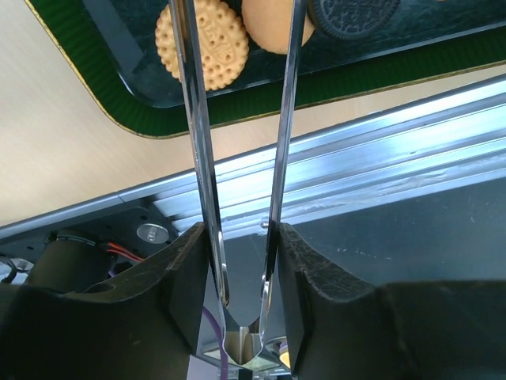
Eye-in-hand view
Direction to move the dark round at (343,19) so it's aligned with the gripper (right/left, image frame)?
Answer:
Left
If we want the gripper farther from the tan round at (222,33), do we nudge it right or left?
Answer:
Right
